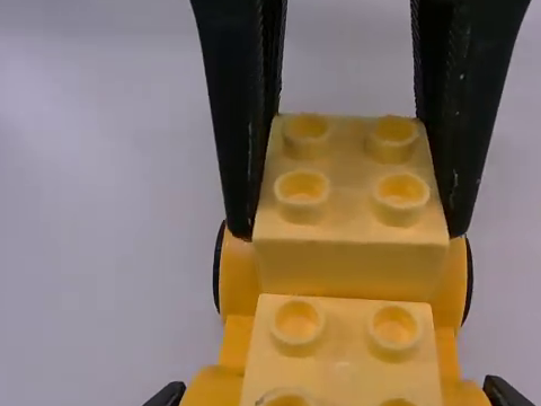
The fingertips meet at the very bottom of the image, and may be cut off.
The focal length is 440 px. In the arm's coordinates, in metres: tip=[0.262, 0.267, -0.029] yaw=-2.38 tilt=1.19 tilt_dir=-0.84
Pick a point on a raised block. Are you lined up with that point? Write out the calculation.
Raised block: pixel (351, 209)
Where the gripper would land if lowered vertically: (336, 405)
Offset right in the picture ≈ 0.000 m
Offset up in the picture ≈ 0.019 m
Picture right, in the arm's axes = (cos(yaw), sin(yaw)) = (cos(-2.38), sin(-2.38)) = (-0.724, -0.690)
Picture up, in the arm's axes = (-sin(yaw), cos(yaw)) = (0.690, -0.724)
Move = offset right × picture right + offset up × picture up = 0.000 × (-0.724, -0.690) + 0.019 × (0.690, -0.724) = (0.013, -0.014) m
New position = tip + move = (0.262, 0.267) + (0.013, -0.014) = (0.275, 0.253) m
Length of the move = √(0.013² + (-0.014)²) = 0.019 m
Lined up (within 0.02 m)? 0.019 < 0.02, so yes
